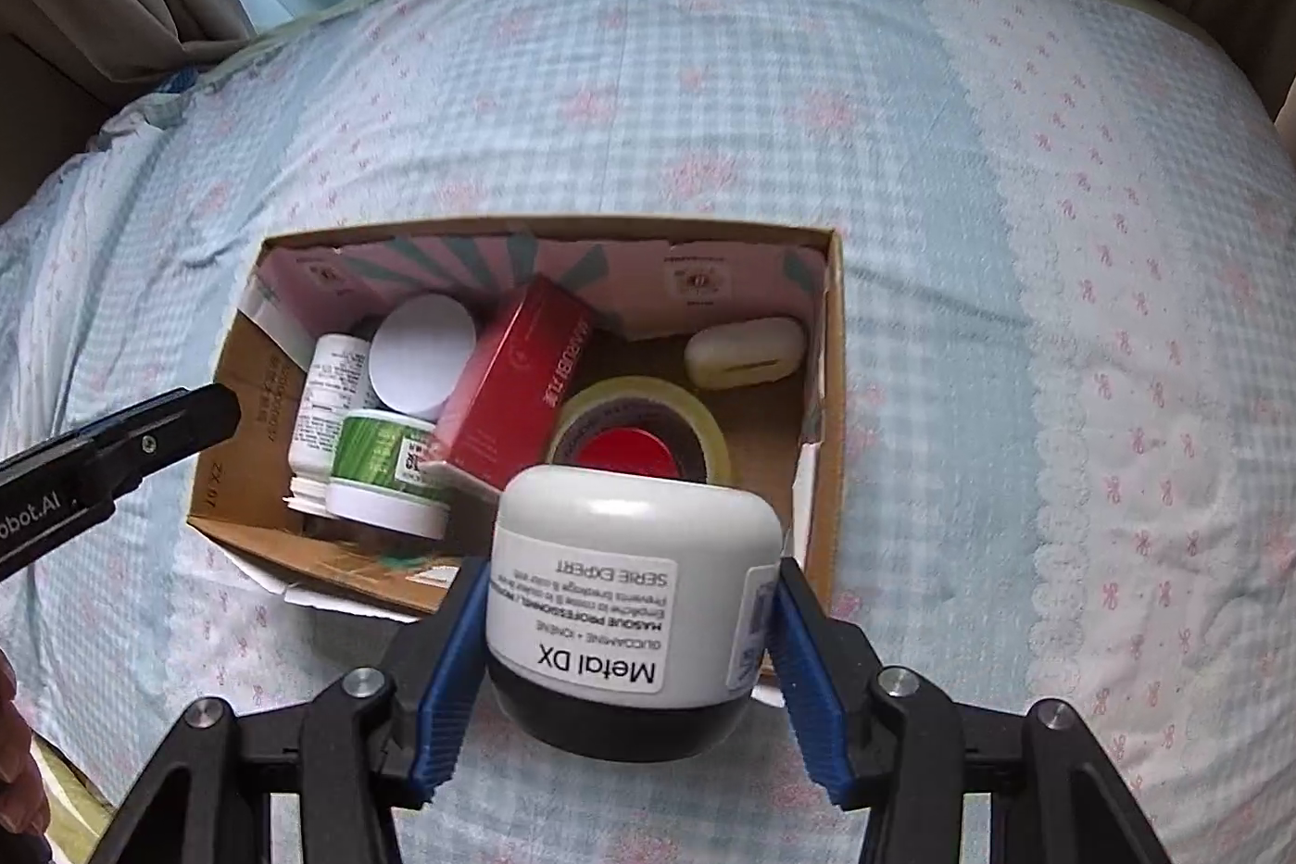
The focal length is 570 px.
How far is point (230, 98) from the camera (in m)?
0.52
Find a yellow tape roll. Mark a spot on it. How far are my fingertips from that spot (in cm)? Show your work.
Where the fingertips would meet: at (630, 586), depth: about 12.9 cm
Yellow tape roll: at (652, 404), depth: about 25.8 cm
Ahead = object depth - fingertip depth = 25.8 - 12.9 = 12.9 cm
Right of the fingertips: about 1.1 cm
Down from the fingertips: about -4.8 cm
Distance = sqrt(ahead^2 + right^2 + down^2) = sqrt(12.9^2 + 1.1^2 + (-4.8)^2) = 13.8 cm
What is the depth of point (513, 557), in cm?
8.8
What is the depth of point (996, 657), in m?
0.23
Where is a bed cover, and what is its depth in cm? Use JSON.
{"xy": [1105, 496], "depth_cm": 23.1}
